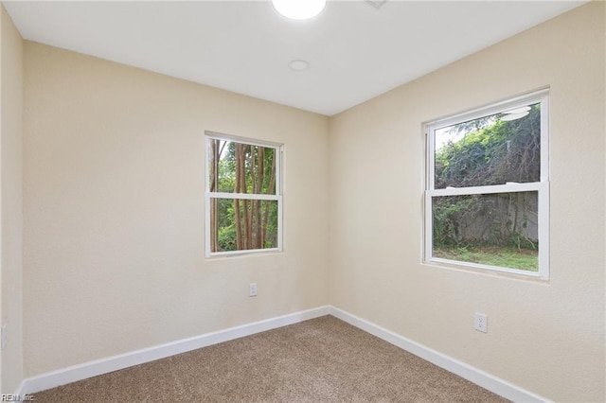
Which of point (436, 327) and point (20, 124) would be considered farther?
point (436, 327)

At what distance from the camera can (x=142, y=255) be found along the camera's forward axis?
238 centimetres

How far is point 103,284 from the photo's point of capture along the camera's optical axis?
2227mm

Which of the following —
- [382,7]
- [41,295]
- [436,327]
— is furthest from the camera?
[436,327]

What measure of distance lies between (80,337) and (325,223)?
245 cm

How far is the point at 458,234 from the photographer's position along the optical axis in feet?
7.80

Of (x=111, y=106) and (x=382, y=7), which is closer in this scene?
(x=382, y=7)

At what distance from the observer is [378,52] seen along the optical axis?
7.04ft

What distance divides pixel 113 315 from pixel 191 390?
837mm

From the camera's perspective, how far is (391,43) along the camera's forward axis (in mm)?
2037

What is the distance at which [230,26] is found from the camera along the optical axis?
1.85 meters

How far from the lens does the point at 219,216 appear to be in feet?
9.45

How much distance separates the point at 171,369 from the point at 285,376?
34.6 inches

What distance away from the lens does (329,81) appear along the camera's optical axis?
2631mm

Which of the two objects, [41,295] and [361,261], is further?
[361,261]

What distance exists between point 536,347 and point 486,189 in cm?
105

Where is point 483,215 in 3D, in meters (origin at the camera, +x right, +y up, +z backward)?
(1.35, -0.10, -2.23)

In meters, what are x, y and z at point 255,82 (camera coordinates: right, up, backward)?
(-0.43, 1.06, -2.66)

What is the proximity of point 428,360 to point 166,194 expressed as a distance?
256 cm

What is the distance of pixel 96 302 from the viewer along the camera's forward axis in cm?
220

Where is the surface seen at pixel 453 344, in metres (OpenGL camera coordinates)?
(1.15, -1.09, -2.27)

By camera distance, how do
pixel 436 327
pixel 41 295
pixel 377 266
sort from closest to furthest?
pixel 41 295
pixel 436 327
pixel 377 266

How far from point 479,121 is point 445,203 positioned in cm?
68
